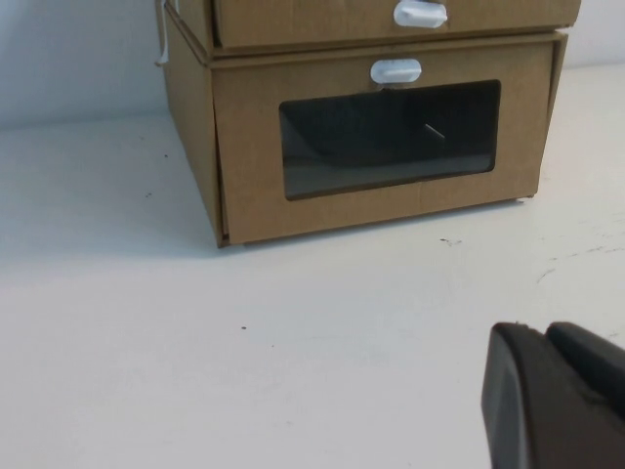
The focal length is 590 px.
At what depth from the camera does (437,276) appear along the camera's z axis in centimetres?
35.7

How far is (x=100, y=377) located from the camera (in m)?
0.286

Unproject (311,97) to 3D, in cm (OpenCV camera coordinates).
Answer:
(0.3, -8.3, 34.1)

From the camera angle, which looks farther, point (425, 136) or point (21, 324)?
point (425, 136)

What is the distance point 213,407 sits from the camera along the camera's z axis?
27.2 cm

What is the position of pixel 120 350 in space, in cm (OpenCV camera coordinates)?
(-9.4, 5.5, 30.1)

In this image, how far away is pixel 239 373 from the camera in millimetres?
289

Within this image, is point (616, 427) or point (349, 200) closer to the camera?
point (616, 427)

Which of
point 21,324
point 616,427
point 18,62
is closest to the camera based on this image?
point 616,427

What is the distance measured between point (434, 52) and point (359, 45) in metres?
0.048

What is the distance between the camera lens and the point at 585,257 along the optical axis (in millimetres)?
376

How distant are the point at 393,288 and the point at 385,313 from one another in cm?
2.3

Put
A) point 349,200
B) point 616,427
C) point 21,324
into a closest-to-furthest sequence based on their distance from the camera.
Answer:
1. point 616,427
2. point 21,324
3. point 349,200

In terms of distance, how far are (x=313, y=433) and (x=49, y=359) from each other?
0.451ft

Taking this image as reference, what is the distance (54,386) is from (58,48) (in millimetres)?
337

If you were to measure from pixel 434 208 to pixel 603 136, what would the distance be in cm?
23.1

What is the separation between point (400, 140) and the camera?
0.392 metres

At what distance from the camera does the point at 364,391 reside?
28.1 centimetres

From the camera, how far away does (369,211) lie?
1.291ft

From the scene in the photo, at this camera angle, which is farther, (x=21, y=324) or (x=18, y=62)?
(x=18, y=62)

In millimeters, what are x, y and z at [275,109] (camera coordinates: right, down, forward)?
(-17, -75, 337)

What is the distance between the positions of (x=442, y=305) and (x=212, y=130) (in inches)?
6.43

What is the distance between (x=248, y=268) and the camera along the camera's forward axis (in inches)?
14.20
